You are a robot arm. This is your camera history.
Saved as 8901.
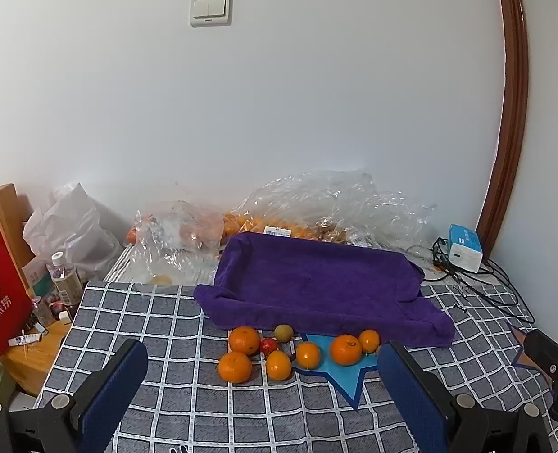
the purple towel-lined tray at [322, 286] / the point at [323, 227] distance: 6.8 inches
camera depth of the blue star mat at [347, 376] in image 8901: 12.1 inches
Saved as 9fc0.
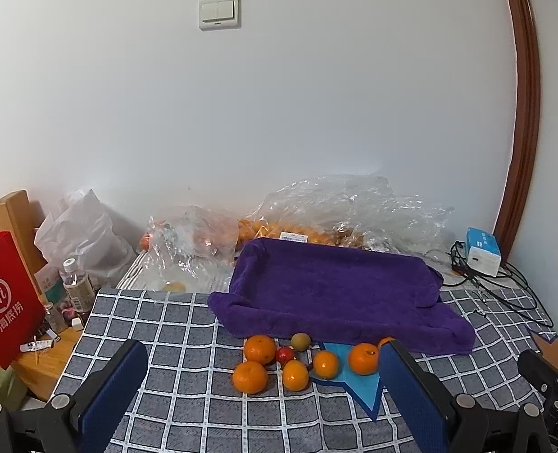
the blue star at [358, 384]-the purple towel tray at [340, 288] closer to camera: the blue star
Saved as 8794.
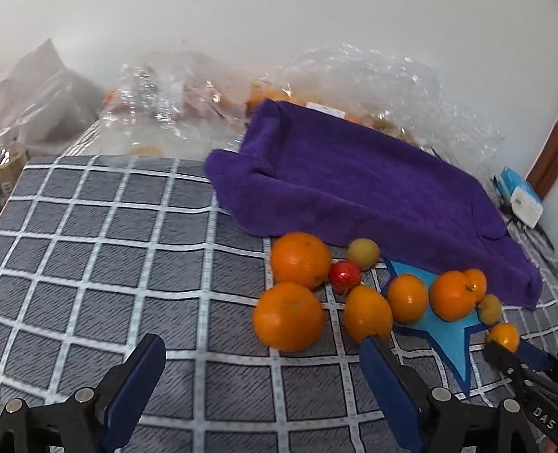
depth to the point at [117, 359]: 4.7 inches
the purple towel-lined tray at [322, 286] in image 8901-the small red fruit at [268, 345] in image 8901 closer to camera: the small red fruit
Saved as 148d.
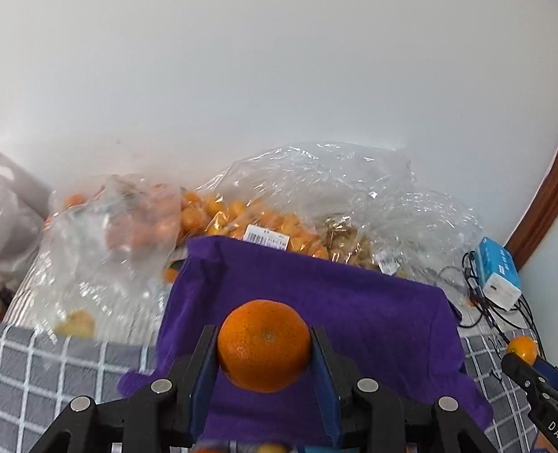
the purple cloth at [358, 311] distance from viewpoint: 12.8 inches
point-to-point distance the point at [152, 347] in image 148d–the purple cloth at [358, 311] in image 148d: 9.6 inches
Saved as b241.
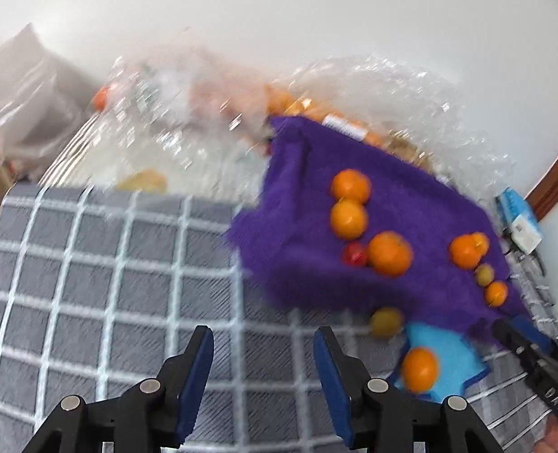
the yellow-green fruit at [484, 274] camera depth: 10.6 inches
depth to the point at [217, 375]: 5.8 inches
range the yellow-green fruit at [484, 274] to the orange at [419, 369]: 7.5 inches
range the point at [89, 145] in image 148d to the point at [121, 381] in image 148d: 14.7 inches
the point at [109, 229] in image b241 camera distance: 7.0 inches
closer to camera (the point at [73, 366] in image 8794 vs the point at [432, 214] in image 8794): the point at [73, 366] in image 8794
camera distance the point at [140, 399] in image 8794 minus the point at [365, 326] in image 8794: -3.1 inches
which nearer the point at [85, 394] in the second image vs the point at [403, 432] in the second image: the point at [85, 394] in the second image
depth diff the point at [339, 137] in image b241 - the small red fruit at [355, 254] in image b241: 4.1 inches
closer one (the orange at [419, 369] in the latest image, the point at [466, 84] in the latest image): the orange at [419, 369] in the latest image
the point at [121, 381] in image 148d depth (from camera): 6.4 inches
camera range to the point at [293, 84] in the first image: 21.7 inches
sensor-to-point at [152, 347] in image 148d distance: 9.0 inches
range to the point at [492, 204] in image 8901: 25.1 inches
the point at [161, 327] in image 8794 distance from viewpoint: 5.5 inches
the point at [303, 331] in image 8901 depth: 14.5 inches
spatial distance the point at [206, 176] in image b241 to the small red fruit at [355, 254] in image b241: 5.8 inches
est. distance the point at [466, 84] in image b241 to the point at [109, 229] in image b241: 22.4 inches
